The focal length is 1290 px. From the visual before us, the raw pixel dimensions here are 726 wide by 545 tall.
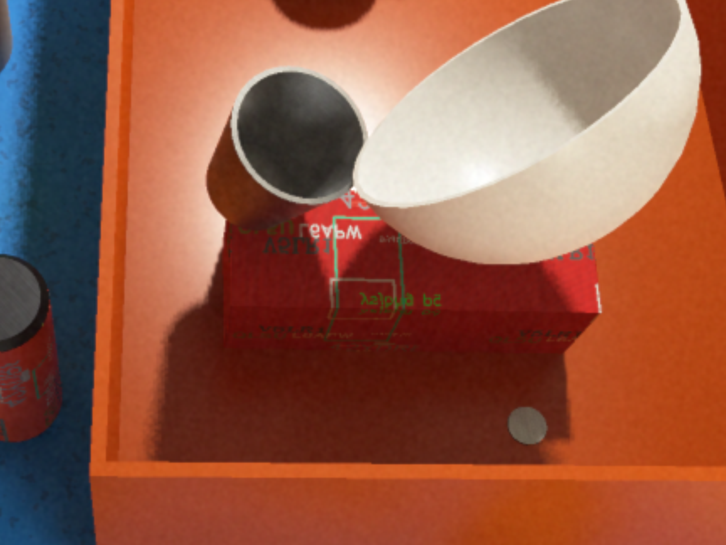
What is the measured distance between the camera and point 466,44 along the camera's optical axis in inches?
34.94

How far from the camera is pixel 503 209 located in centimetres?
55.1

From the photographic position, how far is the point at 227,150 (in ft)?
2.117

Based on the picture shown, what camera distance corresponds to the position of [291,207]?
0.648m

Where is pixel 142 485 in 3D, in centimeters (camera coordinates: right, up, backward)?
(-8.7, -8.3, -50.2)

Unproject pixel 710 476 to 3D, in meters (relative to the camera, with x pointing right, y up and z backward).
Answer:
(0.138, -0.081, -0.530)

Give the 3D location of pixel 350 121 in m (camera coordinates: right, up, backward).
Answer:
(-0.007, 0.079, -0.672)

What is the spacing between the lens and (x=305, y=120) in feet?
2.271

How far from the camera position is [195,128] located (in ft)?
2.701

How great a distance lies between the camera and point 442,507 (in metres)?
0.546

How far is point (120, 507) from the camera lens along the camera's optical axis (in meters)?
0.526

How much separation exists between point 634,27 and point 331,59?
26.7 cm

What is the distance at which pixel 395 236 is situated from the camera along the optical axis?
72.4 centimetres
